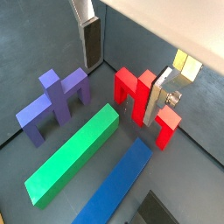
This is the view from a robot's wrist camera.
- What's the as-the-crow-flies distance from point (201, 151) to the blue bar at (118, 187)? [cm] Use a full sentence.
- Point (201, 151) and the blue bar at (118, 187) are 20.3 cm apart.
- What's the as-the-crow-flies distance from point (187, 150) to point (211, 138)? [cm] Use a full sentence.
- Point (187, 150) and point (211, 138) are 4.9 cm apart.
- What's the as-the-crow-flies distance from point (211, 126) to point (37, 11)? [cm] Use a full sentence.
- Point (211, 126) and point (37, 11) are 44.0 cm apart.
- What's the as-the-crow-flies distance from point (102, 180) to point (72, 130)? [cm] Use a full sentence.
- Point (102, 180) and point (72, 130) are 11.7 cm apart.
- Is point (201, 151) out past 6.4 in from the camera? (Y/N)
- Y
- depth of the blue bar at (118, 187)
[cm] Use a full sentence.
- Seen from the camera, the blue bar at (118, 187) lies at a depth of 23.3 cm.
